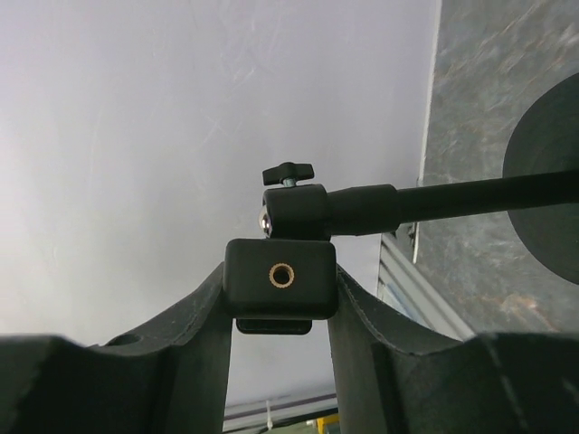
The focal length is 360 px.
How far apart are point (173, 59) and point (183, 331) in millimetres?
330

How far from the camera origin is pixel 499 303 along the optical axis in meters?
0.268

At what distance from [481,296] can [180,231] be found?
0.319 m

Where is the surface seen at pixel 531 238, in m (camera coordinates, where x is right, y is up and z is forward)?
(0.148, -0.013, 0.213)

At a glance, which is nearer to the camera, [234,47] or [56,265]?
[234,47]

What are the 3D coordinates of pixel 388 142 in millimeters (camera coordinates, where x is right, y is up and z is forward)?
(118, 89, 416)

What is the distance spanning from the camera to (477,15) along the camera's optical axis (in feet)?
0.819

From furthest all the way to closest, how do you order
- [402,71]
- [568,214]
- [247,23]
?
1. [402,71]
2. [247,23]
3. [568,214]

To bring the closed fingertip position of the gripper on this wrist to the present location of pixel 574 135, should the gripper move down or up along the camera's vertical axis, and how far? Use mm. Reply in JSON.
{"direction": "up", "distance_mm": 63}

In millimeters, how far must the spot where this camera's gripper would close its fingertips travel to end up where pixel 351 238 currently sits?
332

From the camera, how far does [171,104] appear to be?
1.173 feet

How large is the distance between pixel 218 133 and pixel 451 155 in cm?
23.1

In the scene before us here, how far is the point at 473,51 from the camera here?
25.9 cm

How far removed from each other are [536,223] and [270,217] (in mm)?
168

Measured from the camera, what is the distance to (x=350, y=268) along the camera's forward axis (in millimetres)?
492

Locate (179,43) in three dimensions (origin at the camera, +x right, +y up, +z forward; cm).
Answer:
(-10.3, 16.6, 33.5)

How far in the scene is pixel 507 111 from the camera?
0.774 feet

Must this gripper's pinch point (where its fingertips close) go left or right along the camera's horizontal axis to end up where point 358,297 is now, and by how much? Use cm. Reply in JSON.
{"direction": "right", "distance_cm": 2.2}

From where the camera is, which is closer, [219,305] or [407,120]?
[219,305]

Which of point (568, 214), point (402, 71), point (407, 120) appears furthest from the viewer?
point (407, 120)

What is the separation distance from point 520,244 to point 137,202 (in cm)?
36.5

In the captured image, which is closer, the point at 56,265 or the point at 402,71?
the point at 402,71

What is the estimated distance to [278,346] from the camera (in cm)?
53.0

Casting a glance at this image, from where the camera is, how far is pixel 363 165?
424mm

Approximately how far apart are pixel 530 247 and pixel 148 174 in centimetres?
35.1

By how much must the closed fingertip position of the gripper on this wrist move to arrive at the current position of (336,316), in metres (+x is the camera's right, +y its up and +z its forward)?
(0.017, -0.009, -0.042)

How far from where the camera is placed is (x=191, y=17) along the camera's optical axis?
1.074 feet
